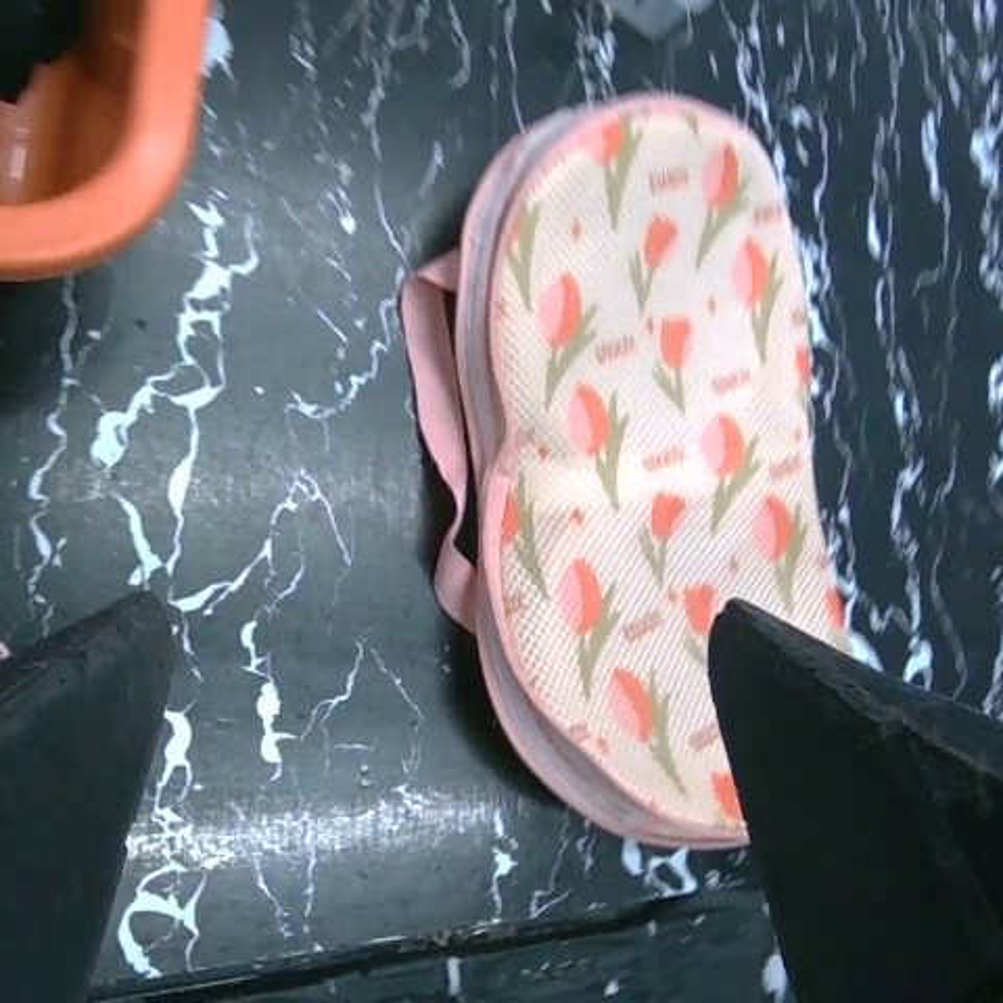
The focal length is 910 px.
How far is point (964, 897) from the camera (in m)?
0.08
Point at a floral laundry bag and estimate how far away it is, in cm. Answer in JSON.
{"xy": [613, 375], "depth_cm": 38.8}
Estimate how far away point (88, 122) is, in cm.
27.0
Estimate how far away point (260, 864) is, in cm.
32.4
